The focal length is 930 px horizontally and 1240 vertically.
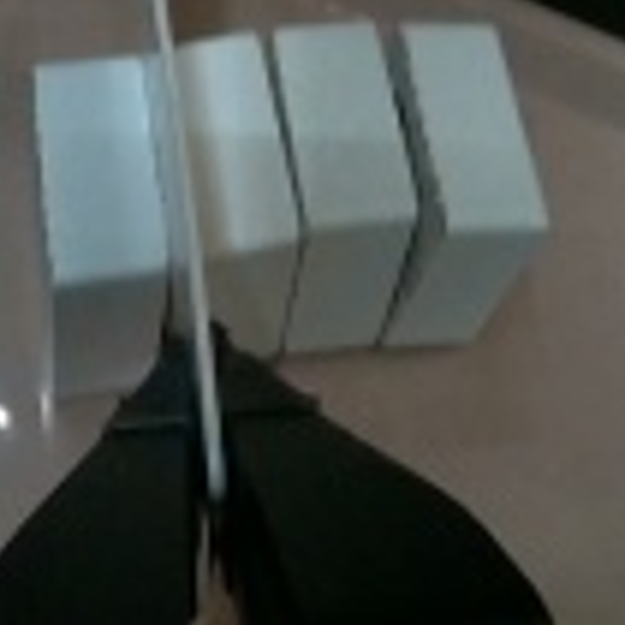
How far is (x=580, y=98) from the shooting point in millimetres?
244

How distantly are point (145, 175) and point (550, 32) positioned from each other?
0.406 ft

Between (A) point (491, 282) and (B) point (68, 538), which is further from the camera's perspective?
(A) point (491, 282)

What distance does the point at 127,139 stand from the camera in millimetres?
164

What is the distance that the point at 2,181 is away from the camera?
201 mm

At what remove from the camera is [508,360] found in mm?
212

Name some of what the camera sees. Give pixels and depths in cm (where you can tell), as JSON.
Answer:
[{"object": "cleaver", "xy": [175, 151]}, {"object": "little blocks", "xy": [288, 187], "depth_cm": 16.6}]

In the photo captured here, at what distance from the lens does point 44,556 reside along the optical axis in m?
0.087

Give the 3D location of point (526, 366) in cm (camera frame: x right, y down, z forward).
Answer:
(4.6, 0.9, 21.2)

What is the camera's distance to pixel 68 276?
0.153m

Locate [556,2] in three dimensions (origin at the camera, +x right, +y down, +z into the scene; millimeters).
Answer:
(66, -64, 264)

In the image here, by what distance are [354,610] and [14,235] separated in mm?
139

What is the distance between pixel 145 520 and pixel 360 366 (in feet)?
0.366

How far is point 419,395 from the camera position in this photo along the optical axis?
20.4 centimetres

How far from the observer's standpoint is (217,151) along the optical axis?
0.166m

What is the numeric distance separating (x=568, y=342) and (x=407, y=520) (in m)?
0.132
